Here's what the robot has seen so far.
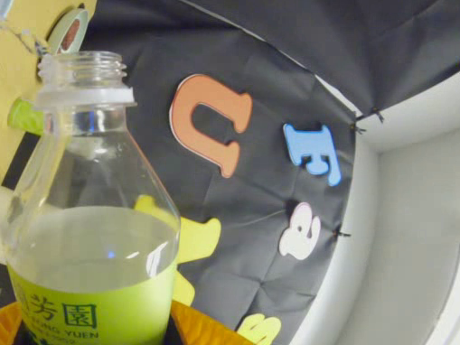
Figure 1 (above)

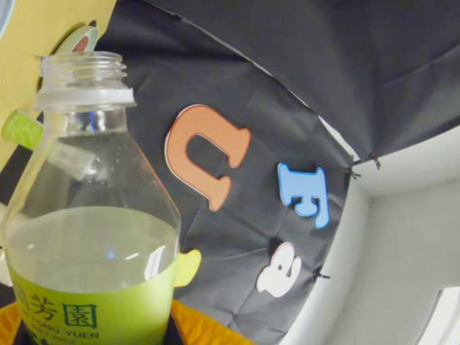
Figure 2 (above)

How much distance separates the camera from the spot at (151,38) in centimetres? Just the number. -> 82.5
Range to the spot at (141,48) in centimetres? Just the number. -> 80.3
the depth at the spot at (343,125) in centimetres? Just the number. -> 129.4
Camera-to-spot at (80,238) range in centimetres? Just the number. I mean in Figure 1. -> 7.0
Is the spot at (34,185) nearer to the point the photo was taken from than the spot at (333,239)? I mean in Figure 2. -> yes
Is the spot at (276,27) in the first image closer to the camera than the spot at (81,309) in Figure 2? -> no
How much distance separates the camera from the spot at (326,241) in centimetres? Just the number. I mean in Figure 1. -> 126.4
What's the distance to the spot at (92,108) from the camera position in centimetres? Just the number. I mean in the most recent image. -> 8.3
